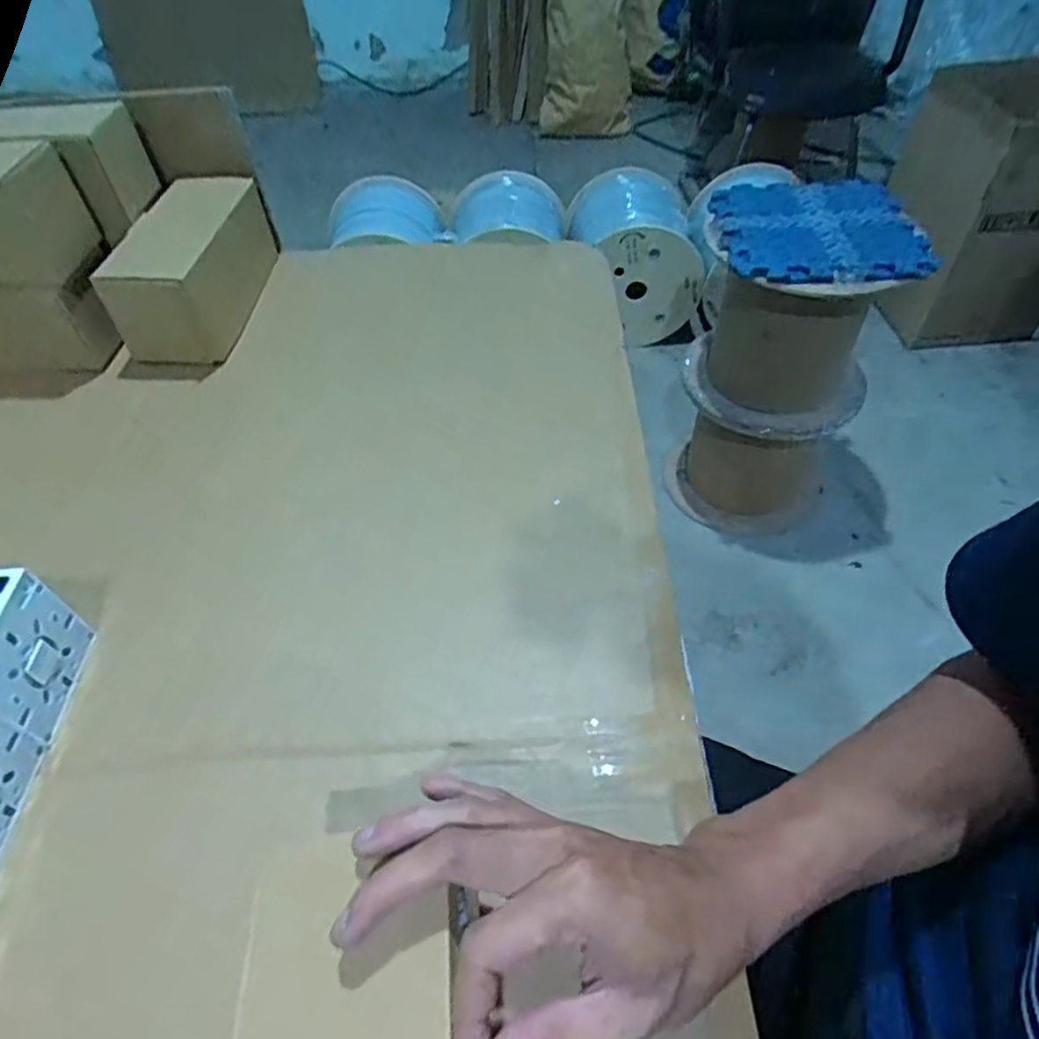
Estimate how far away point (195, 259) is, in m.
0.658
